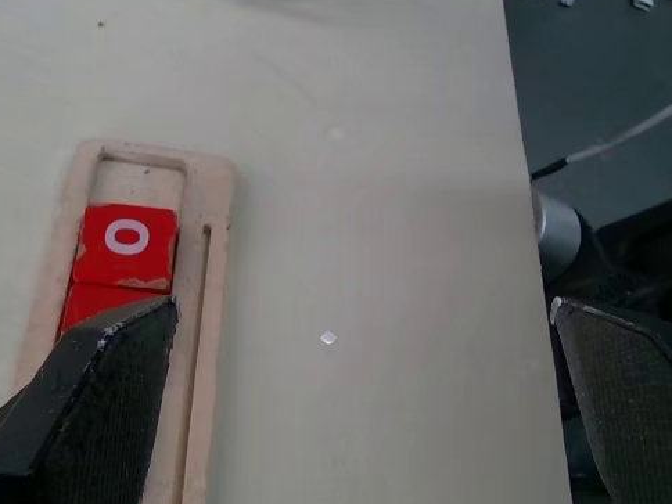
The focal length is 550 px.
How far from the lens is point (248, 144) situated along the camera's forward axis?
227 millimetres

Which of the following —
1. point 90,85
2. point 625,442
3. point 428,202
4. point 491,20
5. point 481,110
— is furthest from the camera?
point 491,20

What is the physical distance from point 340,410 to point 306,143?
4.49 inches

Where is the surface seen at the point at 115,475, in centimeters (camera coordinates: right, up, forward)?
(-3.0, -3.0, 7.1)

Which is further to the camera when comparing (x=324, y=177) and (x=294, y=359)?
(x=324, y=177)

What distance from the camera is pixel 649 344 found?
2.98 inches

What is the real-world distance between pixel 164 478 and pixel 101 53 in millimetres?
170

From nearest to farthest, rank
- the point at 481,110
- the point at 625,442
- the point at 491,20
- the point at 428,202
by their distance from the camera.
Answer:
the point at 625,442
the point at 428,202
the point at 481,110
the point at 491,20

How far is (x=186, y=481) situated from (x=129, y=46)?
0.580 feet

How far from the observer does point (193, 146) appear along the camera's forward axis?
0.718 ft

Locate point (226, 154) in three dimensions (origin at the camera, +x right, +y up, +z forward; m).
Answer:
(-0.044, 0.039, 0.222)

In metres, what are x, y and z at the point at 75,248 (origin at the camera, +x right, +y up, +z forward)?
(-0.089, 0.001, 0.183)

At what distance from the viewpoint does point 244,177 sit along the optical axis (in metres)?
0.220

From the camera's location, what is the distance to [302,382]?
189 mm

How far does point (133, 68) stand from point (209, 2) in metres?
0.056

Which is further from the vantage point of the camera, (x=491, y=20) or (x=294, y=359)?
(x=491, y=20)

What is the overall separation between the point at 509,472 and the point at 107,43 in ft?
0.765

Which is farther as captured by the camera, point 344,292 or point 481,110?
point 481,110

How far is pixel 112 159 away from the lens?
0.205 metres

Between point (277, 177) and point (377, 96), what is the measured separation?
0.238ft

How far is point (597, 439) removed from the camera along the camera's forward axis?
0.289ft

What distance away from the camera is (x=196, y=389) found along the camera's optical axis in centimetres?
17.4

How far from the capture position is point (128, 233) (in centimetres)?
18.5
